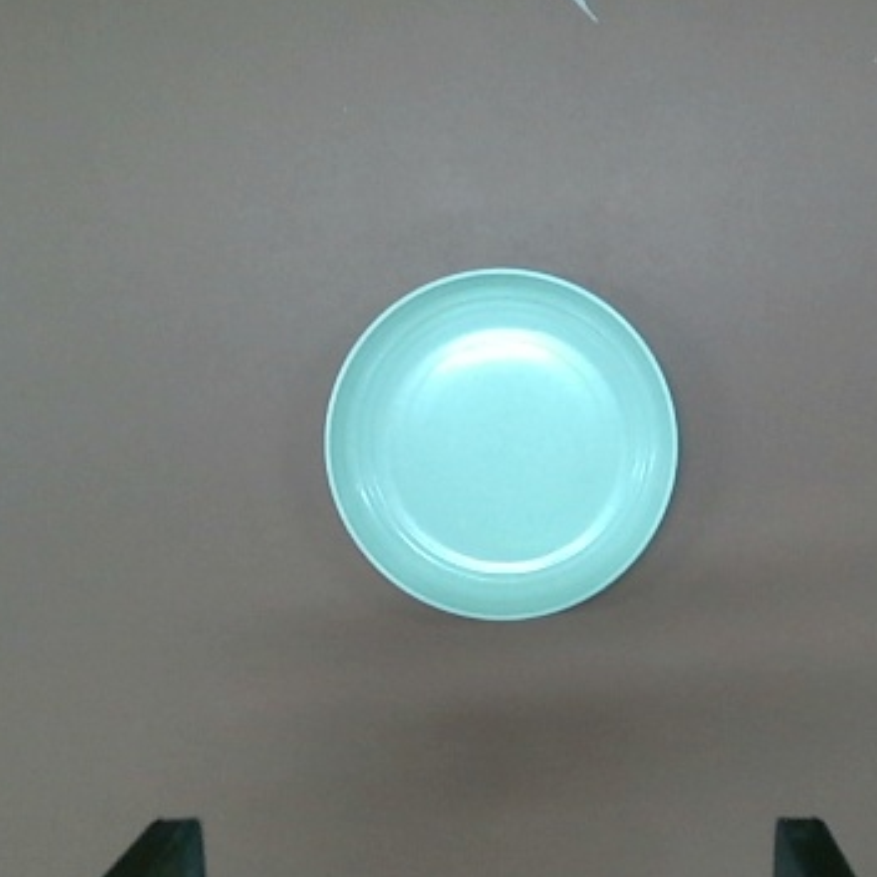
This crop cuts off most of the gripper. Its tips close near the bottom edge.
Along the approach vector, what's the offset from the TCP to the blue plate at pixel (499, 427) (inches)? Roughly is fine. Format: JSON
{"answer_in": 16}
